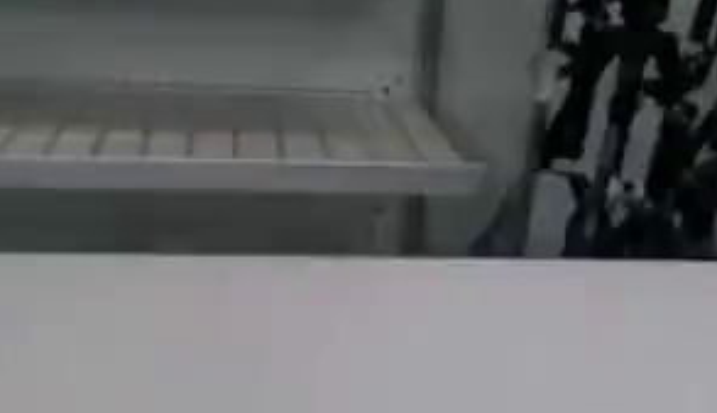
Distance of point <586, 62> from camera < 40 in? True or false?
False

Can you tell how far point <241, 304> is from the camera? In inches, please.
19.6 in

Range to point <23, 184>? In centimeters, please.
93.6 cm

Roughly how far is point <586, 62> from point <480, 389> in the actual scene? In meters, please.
0.922 m

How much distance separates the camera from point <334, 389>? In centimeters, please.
41.4 cm

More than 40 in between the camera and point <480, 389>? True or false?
False

